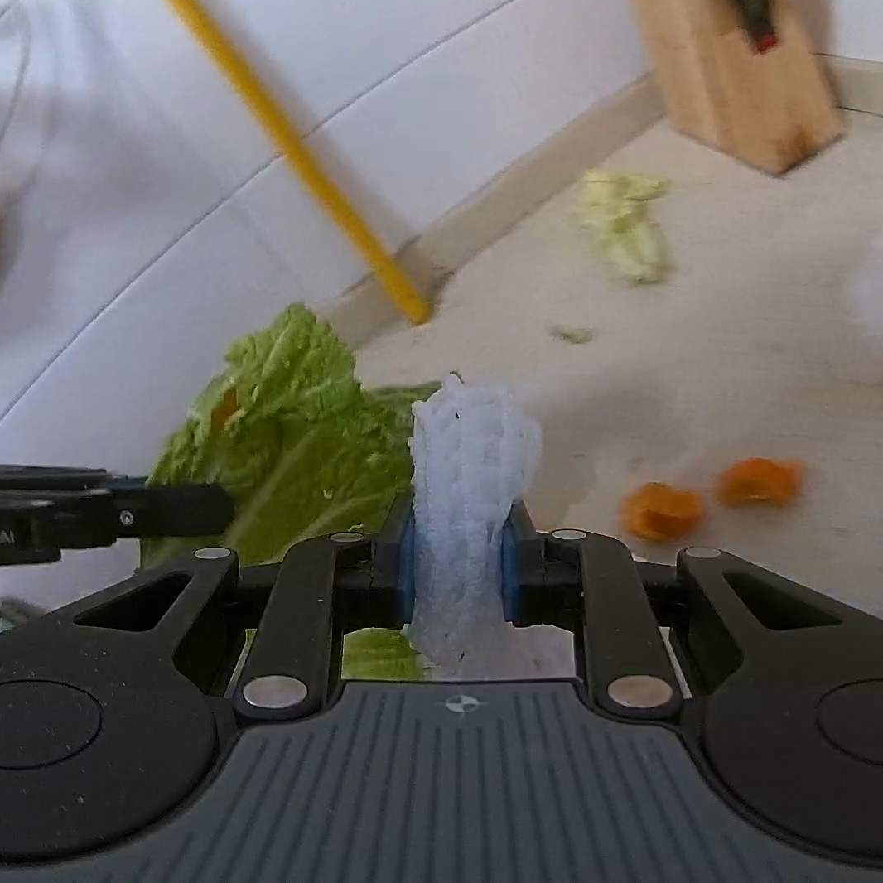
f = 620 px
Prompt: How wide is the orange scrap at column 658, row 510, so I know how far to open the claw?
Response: 2.5 cm

